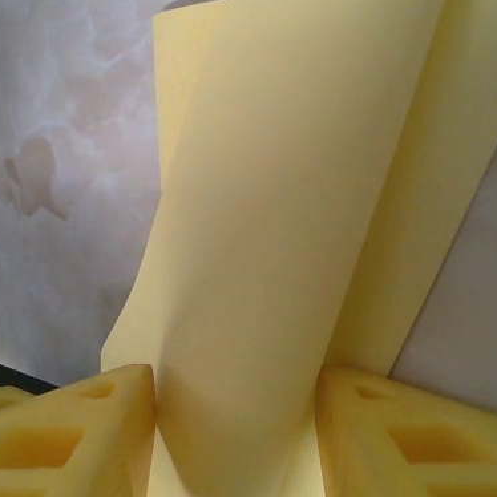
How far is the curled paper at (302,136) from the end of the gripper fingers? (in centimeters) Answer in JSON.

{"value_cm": 4.8}

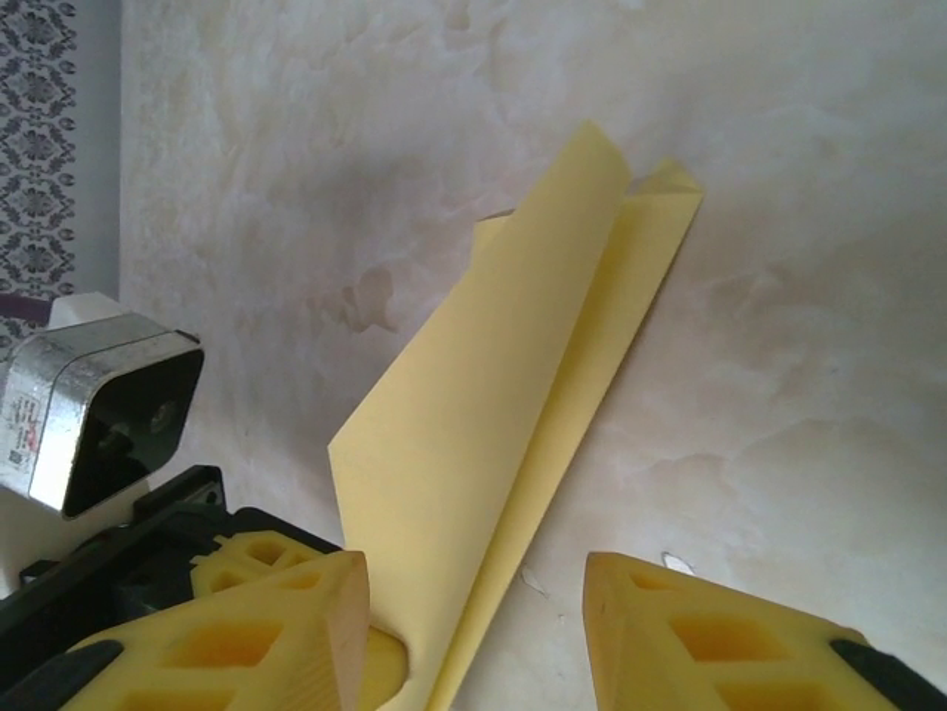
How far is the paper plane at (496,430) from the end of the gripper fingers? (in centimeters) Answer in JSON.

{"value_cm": 4.5}

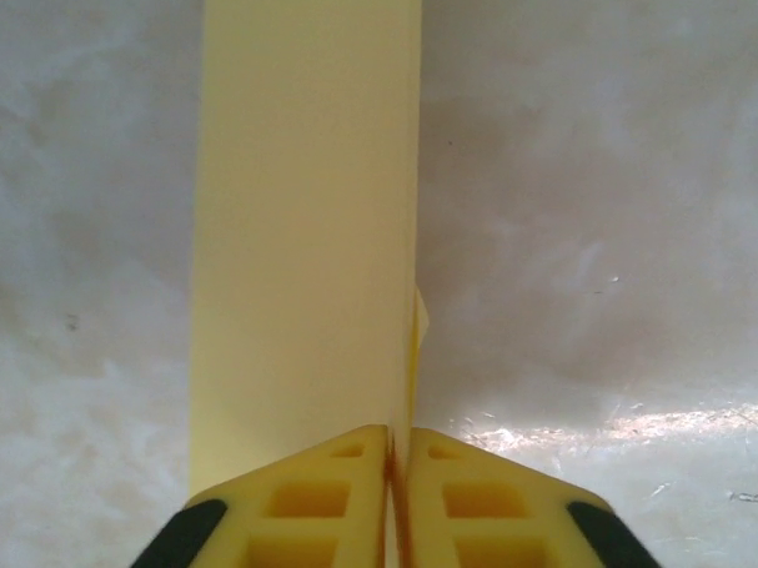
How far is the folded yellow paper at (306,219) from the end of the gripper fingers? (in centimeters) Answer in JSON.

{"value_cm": 6.7}

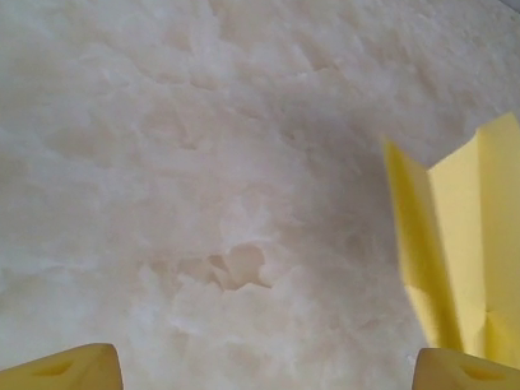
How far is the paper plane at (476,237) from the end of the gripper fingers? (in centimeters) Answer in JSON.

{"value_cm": 21.1}

